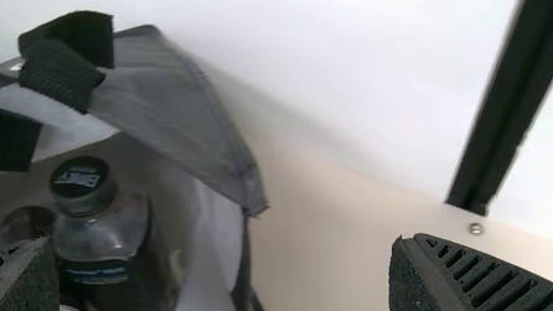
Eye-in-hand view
> Fingers open to 0.02 metres. Is the black cap at x=82, y=182 narrow enough for them? Write 1 for yes and 0 for no.
0
> Toward the black cap at x=82, y=182 in the image: is the dark bottle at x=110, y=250 moved up or down?
up
> Tell me: right or left, which way does the black cap at x=82, y=182 have to move to be centred across the width of the photo?
right
